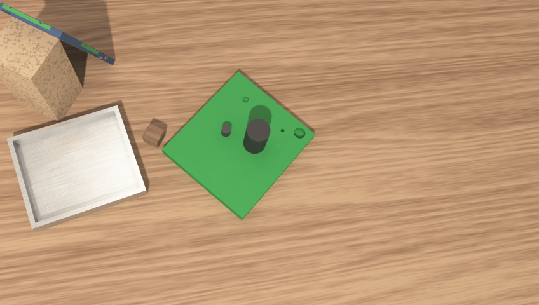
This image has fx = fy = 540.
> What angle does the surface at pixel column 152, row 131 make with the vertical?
90 deg
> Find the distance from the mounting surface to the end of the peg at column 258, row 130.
4.9 centimetres
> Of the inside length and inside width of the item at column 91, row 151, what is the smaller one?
10.5 centimetres
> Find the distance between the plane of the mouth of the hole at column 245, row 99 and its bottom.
0.4 centimetres
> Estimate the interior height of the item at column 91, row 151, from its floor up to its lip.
1.6 centimetres
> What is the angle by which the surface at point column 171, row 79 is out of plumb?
90 deg
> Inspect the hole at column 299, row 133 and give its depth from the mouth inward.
0.9 centimetres
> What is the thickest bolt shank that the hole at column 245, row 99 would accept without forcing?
0.8 centimetres
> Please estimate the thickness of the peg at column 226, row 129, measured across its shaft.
1.2 centimetres
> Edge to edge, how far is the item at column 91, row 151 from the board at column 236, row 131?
3.4 centimetres
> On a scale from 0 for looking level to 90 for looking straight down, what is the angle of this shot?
71 deg
